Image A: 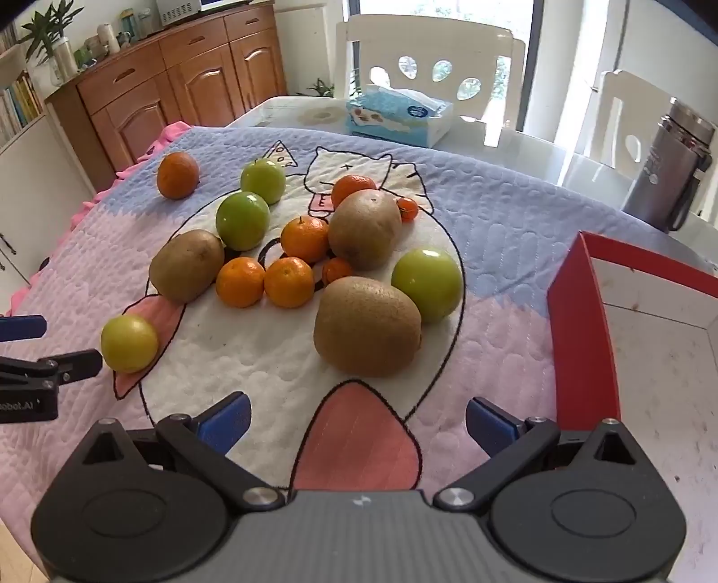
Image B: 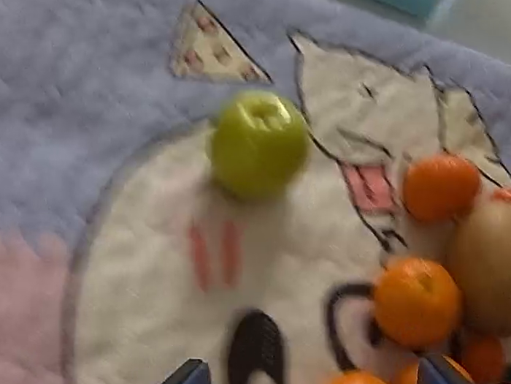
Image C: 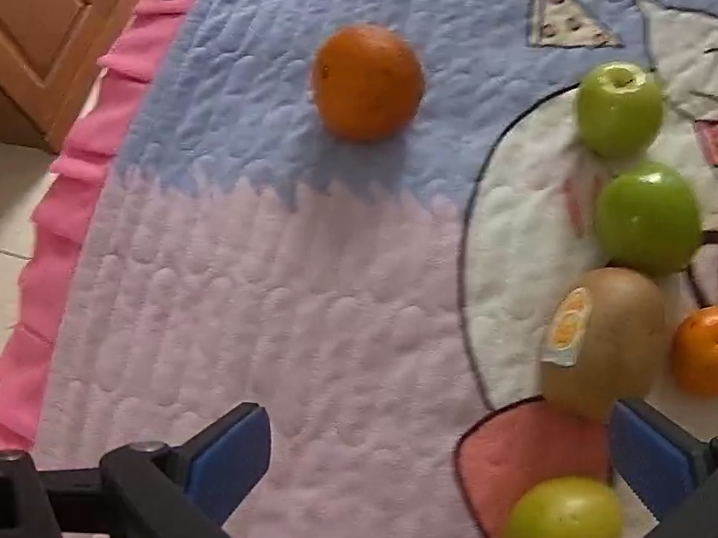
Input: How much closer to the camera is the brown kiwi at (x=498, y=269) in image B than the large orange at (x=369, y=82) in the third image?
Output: 0.049 meters
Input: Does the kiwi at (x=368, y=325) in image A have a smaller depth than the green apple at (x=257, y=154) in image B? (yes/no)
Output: yes
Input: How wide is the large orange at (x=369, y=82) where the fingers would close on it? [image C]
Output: 0.053 meters
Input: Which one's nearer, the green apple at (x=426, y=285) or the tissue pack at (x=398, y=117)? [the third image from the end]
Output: the green apple
